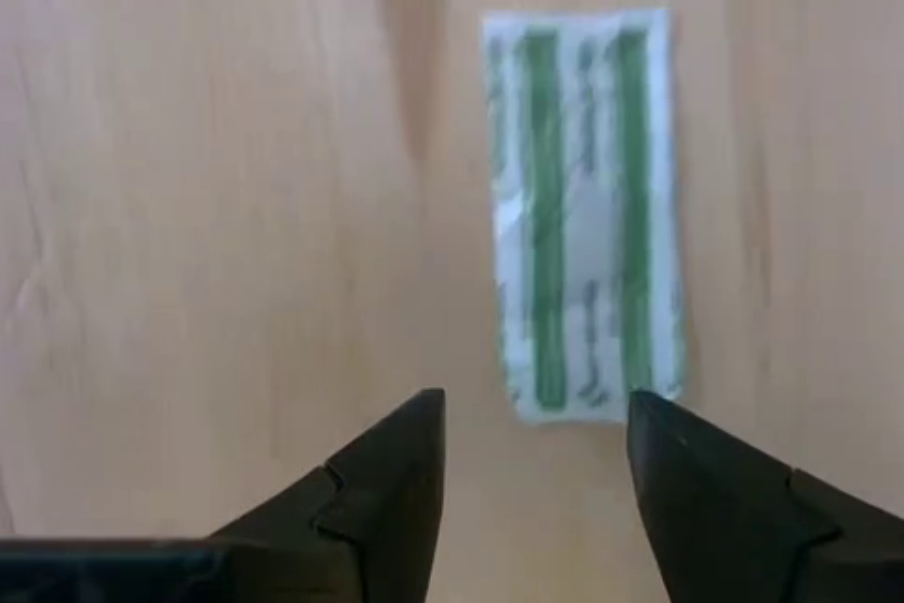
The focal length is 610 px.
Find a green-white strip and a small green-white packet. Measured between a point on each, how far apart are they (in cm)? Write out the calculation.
Green-white strip: at (539, 55), depth ~ 13.0 cm
Small green-white packet: at (588, 287), depth ~ 13.8 cm
Offset in the image plane ~ 5.1 cm
Depth offset = 13.8 - 13.0 = 0.8 cm
Distance = sqrt(offset in the image plane**2 + depth offset**2) = sqrt(5.1**2 + 0.8**2) = 5.2 cm
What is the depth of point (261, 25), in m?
0.12
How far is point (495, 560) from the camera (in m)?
0.14
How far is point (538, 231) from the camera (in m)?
0.13
